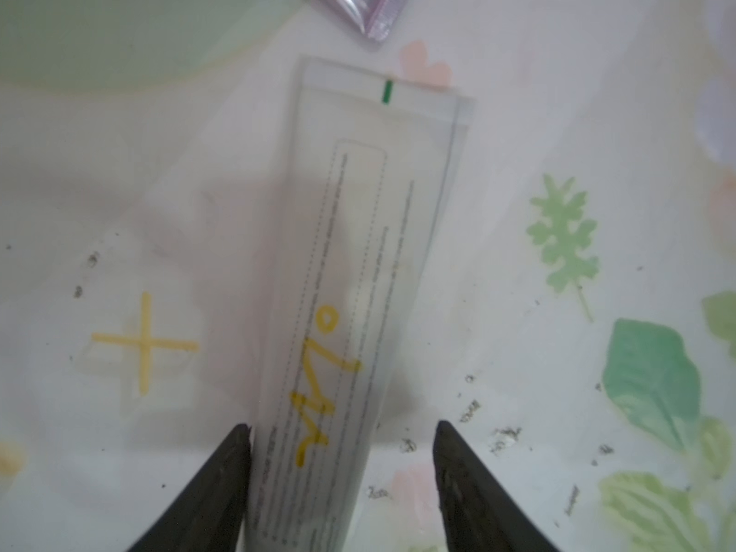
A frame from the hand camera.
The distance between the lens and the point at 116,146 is 86 millimetres.
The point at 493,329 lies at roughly 103 millimetres from the camera.
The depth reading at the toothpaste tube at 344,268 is 92 millimetres.
